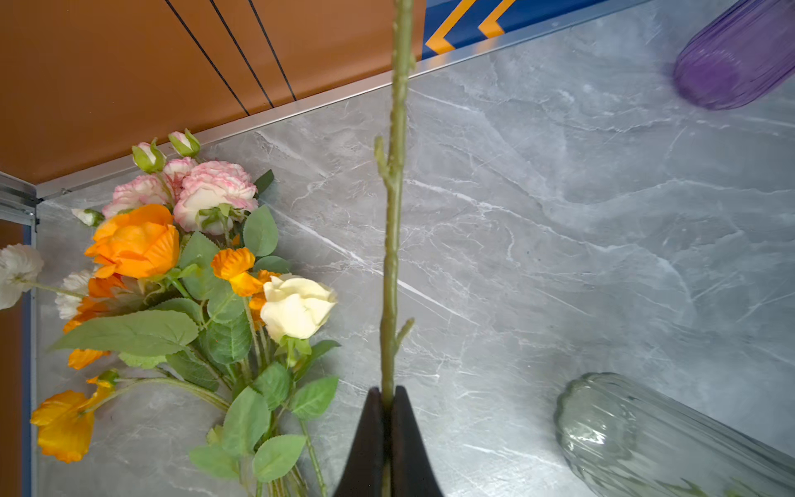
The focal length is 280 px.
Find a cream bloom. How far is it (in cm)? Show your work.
Location: (299, 301)
Endpoints: (263, 305), (329, 313)
Apparent size = sqrt((329 - 263)**2 + (313 - 305)**2) = 66 px
Actual size ~ 6.1 cm
Distance = focal length * actual size / apparent size = 280 * 6.1 / 66 = 25.9 cm
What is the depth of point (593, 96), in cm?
38.8
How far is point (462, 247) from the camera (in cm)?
34.1
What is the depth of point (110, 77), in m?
0.312
